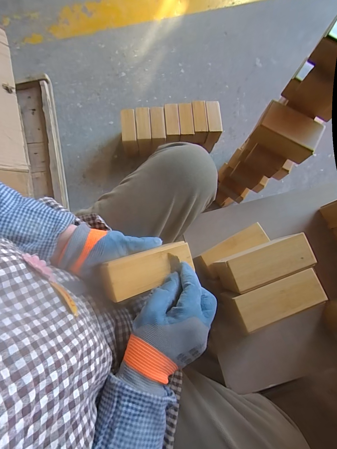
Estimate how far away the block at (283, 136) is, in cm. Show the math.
Edges: (259, 119), (316, 148)
Real size ≈ 13.7 cm
Apparent size = sqrt((316 - 259)^2 + (148 - 119)^2) = 64 px
Focal length ≈ 220 px
Depth = focal length * real size / apparent size = 220 * 13.7 / 64 = 47.1 cm
